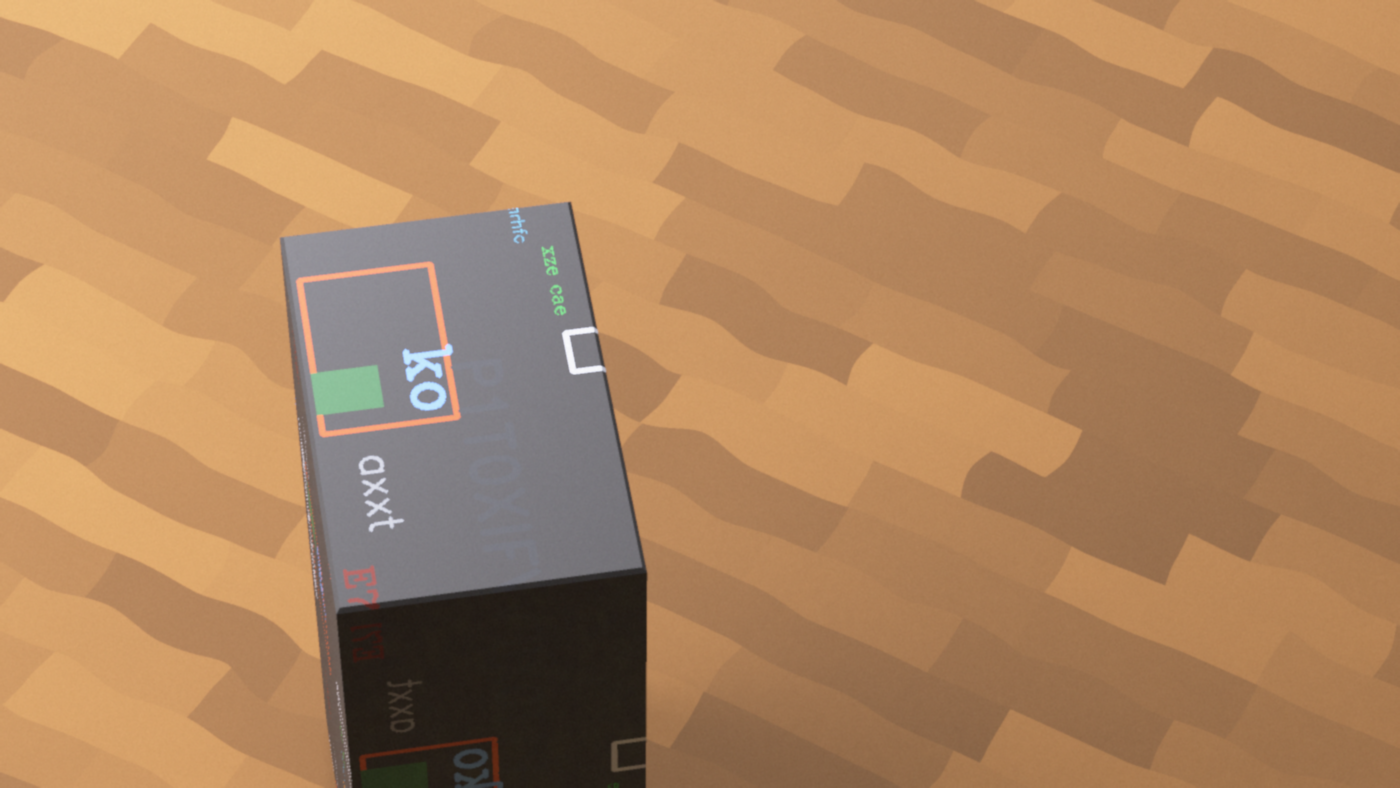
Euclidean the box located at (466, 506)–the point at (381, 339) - 43 millimetres
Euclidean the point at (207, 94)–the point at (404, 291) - 271 millimetres
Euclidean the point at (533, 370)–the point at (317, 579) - 93 millimetres
